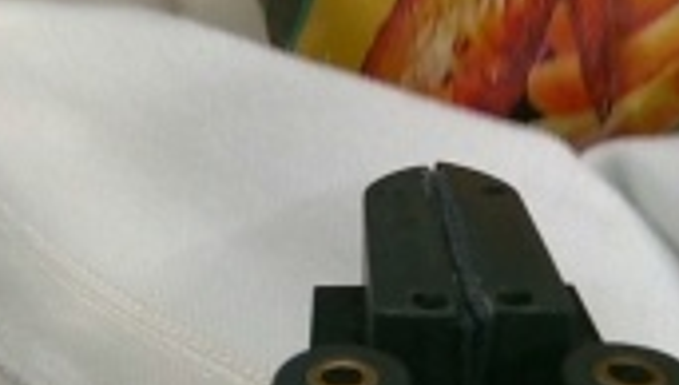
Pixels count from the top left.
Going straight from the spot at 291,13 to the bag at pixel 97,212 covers 6.4 cm.
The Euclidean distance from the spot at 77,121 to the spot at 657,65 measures 10.5 cm.
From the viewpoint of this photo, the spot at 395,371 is 7.2 cm away.
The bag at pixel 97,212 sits 12.1 cm from the camera.
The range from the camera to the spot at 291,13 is 16.6 cm.
